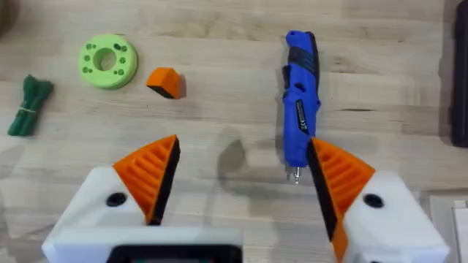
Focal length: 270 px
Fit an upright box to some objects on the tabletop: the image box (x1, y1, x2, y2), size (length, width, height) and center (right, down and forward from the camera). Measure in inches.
- orange plastic fingertip: [146, 67, 181, 99], [1.5, 1.1, 2.9], [-4.0, -2.8, 15.6] in
- green plastic ring: [78, 34, 137, 89], [3.5, 3.4, 0.9], [-7.8, -4.4, 16.9] in
- green cable bundle: [8, 75, 53, 137], [3.7, 1.2, 1.1], [-12.6, -1.5, 16.9] in

